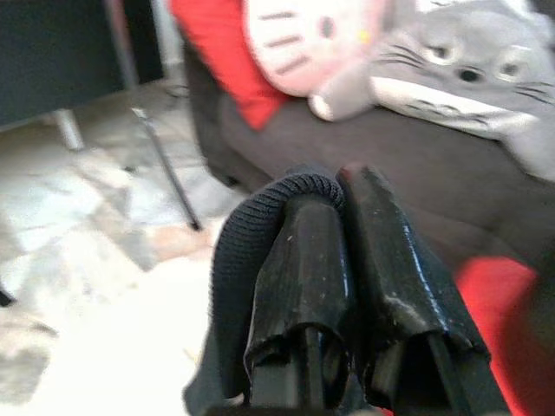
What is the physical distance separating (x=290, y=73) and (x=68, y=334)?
0.80 metres

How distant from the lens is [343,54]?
77.5 centimetres

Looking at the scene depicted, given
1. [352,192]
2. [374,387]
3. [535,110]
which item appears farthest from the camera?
[535,110]

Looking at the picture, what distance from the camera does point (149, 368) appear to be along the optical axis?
0.79m

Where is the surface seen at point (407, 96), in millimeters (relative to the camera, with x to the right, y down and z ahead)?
(272, -227, 743)

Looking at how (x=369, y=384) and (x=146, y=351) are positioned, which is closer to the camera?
(x=369, y=384)

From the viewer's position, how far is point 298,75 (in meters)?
0.77

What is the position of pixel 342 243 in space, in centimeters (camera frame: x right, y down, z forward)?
(1.2, 0.8, 6.7)

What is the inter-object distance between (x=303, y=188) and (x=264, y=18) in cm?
73.8

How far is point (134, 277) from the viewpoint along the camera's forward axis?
3.157 feet

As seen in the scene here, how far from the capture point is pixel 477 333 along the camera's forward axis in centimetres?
6.3

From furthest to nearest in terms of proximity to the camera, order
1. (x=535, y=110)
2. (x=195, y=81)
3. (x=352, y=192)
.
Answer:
(x=195, y=81) > (x=535, y=110) > (x=352, y=192)

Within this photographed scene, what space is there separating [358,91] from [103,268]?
81.5cm

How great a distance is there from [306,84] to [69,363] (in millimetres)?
822

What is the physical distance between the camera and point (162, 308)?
902 millimetres

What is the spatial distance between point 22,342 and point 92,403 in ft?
0.78

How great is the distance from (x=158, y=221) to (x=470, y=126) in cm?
90.4

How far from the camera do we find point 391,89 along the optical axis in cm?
74.7

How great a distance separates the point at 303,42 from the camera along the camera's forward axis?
2.424ft

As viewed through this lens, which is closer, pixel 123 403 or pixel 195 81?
pixel 123 403

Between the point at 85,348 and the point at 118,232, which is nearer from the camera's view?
the point at 85,348

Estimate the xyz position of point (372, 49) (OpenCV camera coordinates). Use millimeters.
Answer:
(198, -327, 743)

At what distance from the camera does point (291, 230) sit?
7.1 cm
